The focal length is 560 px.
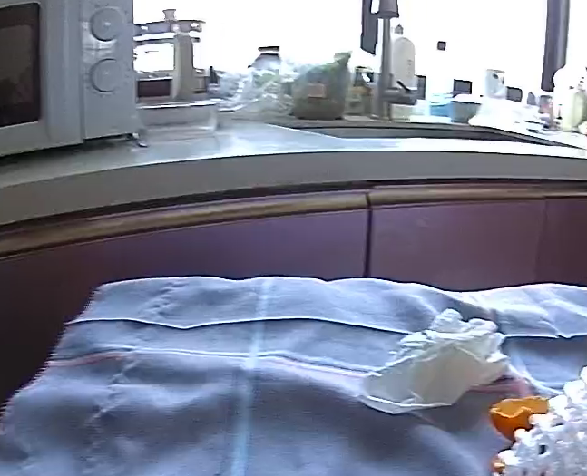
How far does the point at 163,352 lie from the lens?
0.325m

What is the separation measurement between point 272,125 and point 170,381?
2.515ft

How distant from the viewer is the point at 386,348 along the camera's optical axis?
34.7cm

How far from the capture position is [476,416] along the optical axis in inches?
10.82

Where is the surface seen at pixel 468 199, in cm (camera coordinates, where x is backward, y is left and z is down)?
(-77.6, -24.8, -6.2)

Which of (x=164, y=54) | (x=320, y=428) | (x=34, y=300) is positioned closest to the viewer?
(x=320, y=428)

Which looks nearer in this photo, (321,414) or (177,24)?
(321,414)

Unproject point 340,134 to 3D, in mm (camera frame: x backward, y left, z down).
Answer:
(-1099, -90, -208)

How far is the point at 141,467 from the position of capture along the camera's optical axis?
9.19 inches

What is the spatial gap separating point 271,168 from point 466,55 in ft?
3.143

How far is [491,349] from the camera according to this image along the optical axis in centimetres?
31.2

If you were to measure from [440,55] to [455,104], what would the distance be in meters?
0.133

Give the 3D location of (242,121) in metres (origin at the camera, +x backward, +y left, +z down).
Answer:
(-1.090, 0.100, -0.234)

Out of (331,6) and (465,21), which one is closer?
(331,6)

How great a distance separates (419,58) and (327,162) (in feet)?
2.570

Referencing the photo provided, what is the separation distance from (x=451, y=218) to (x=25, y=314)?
22.31 inches

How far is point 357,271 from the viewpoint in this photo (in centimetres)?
73.1

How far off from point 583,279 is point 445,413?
81.0 cm

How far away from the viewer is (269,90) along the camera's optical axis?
116.1cm

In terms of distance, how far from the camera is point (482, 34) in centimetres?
156.9

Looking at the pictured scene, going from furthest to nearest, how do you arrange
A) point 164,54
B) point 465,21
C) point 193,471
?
point 465,21, point 164,54, point 193,471

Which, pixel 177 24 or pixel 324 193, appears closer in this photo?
pixel 324 193

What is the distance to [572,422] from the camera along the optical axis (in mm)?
163
